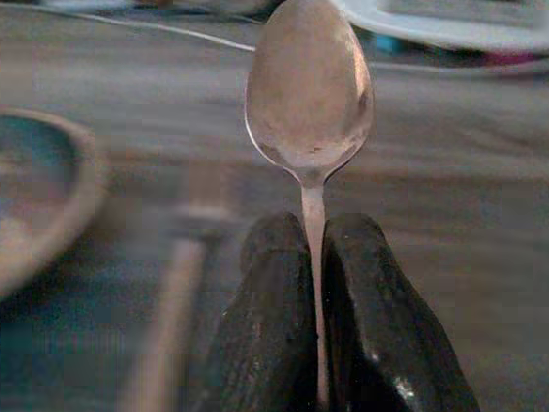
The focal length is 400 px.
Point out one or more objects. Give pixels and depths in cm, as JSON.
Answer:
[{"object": "spoon", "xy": [309, 90], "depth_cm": 12.7}]

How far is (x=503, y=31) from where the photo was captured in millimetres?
303

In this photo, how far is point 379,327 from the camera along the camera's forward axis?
0.196ft

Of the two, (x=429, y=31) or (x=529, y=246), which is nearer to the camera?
(x=529, y=246)

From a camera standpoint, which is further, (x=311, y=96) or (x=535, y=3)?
(x=535, y=3)

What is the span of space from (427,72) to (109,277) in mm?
274

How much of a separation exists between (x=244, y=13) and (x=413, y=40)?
0.584ft

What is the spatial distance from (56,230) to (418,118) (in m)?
0.213

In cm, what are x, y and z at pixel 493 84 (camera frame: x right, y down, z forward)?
(16.4, -9.1, 29.3)

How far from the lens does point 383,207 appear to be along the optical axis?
187mm

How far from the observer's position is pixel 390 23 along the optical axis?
12.75 inches

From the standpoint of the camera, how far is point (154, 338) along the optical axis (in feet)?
0.437

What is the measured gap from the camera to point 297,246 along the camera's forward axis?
7.7 cm

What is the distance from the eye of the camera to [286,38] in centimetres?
12.9

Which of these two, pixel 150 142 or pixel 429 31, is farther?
pixel 429 31

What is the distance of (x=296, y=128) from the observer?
0.127 m

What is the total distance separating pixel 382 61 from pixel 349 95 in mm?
224

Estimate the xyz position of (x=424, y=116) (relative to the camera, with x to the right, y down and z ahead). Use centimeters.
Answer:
(9.7, -5.8, 25.5)
